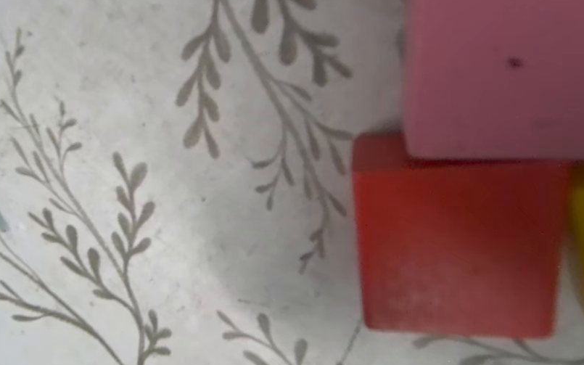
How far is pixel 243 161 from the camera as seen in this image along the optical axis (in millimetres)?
99

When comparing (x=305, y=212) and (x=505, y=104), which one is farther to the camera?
(x=305, y=212)

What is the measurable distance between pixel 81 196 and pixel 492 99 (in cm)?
8.5

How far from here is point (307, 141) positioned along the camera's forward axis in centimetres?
9.6

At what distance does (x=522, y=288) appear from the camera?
0.09 m

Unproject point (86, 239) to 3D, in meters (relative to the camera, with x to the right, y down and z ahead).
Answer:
(-0.051, 0.013, 0.113)

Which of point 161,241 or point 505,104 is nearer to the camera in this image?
point 505,104

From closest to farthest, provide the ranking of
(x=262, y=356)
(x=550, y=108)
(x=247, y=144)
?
1. (x=550, y=108)
2. (x=247, y=144)
3. (x=262, y=356)

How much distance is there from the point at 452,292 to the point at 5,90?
97mm

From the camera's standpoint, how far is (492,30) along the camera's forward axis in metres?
0.07

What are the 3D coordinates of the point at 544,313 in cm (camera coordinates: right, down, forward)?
(3.8, 1.9, 8.8)

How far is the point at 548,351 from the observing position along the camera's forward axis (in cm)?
10.9

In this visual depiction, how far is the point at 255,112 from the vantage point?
0.09 meters

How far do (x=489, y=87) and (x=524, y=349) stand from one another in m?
0.06

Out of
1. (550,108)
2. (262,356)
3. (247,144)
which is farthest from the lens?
(262,356)

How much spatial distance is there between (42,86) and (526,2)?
87 mm

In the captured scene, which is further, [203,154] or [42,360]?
[42,360]

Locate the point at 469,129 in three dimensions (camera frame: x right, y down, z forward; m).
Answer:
(0.024, -0.007, 0.076)

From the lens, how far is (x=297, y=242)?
0.346 feet

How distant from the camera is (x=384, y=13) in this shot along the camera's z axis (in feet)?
0.28

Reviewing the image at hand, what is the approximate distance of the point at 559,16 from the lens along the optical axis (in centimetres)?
6.9

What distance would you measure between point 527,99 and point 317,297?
57 mm
